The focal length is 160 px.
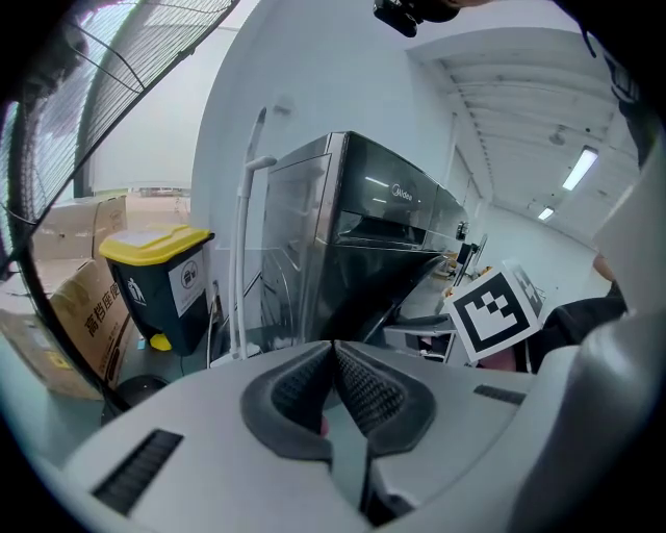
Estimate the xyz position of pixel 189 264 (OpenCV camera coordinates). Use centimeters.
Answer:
(-61.1, 0.5, 54.5)

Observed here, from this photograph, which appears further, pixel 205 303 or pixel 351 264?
pixel 205 303

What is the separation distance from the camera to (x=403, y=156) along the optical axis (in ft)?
3.883

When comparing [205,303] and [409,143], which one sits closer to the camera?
[205,303]

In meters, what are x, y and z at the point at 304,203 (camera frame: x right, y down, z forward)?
(-0.044, -0.098, 0.244)

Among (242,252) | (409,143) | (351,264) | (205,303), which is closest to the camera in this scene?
(351,264)

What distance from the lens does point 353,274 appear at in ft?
0.749

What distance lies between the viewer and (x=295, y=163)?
0.282 meters

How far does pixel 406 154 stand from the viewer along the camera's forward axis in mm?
1191

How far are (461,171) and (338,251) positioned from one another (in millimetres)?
3681

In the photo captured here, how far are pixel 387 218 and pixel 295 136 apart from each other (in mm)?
862

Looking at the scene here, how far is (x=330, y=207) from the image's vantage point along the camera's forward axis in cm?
18.2

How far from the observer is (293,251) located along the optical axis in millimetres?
288

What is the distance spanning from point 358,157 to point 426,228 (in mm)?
199

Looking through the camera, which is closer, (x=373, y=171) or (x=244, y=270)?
(x=373, y=171)

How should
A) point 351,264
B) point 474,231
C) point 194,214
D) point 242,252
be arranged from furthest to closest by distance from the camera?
1. point 474,231
2. point 194,214
3. point 242,252
4. point 351,264

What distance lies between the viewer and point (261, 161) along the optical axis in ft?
0.822

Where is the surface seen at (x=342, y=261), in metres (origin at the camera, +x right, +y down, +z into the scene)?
(0.015, -0.003, 0.212)

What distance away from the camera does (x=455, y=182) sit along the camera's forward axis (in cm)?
223.4

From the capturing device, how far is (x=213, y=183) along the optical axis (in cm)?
61.6

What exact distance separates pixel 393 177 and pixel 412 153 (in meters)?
1.551

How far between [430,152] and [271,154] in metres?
1.682

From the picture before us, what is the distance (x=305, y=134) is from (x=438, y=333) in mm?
1045
